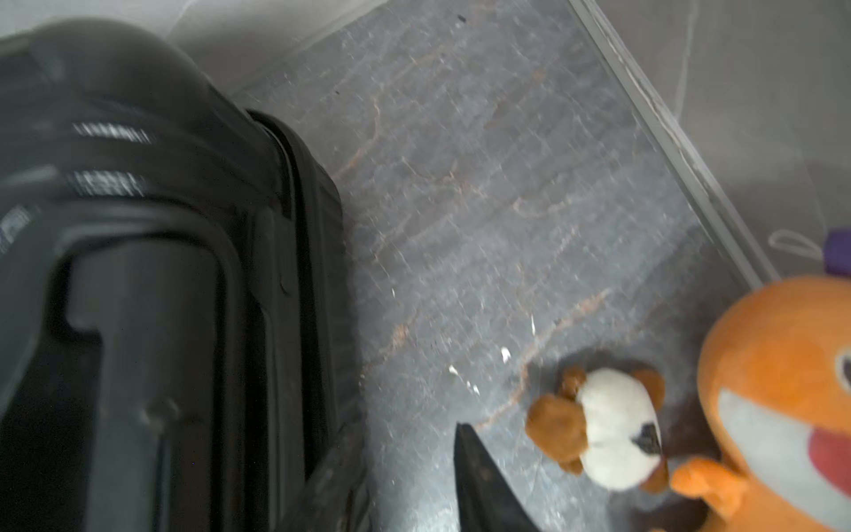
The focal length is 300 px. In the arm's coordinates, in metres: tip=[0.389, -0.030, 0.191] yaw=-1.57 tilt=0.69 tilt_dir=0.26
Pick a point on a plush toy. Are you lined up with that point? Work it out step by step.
Plush toy: at (592, 427)
Going straight down, the gripper lands at: (455, 369)
Error right in the image ≈ 0.098 m
Error up in the image ≈ -0.030 m
Image right, in the arm's axes = (cos(yaw), sin(yaw)) = (cos(-1.57), sin(-1.57)) = (0.001, -1.000)
Image up, in the arm's axes = (-sin(yaw), cos(yaw)) = (1.000, 0.001)
Move = error right × image right + error up × image up = 0.098 × (0.001, -1.000) + (-0.030) × (1.000, 0.001) = (-0.030, -0.098) m
Goal = tip + move = (0.389, -0.030) + (-0.030, -0.098) = (0.359, -0.128) m
Distance to move = √((-0.030)² + (-0.098)²) = 0.102 m
Lined up (within 0.02 m)? 0.102 ≥ 0.02, so no
